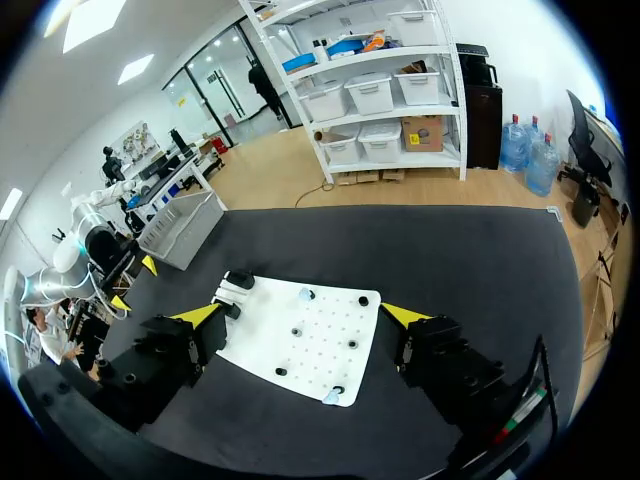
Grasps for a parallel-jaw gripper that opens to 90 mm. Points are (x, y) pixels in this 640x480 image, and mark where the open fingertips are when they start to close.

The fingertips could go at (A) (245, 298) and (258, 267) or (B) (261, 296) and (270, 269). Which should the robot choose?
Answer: A

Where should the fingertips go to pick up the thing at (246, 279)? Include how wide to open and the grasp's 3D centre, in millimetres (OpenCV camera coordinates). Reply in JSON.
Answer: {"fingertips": [[239, 295], [247, 270]], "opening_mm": 51, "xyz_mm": [-116, 88, 363]}

